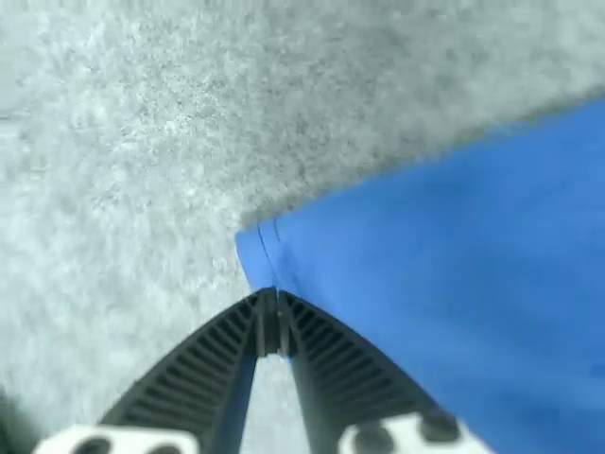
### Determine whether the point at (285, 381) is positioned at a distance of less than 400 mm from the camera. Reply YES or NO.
YES

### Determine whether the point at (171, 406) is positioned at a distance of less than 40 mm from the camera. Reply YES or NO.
NO

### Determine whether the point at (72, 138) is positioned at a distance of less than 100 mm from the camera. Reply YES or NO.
NO

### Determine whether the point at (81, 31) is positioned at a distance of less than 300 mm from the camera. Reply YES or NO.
YES

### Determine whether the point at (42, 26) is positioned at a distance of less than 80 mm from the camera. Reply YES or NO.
NO

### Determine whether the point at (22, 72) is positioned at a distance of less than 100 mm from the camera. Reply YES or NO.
NO

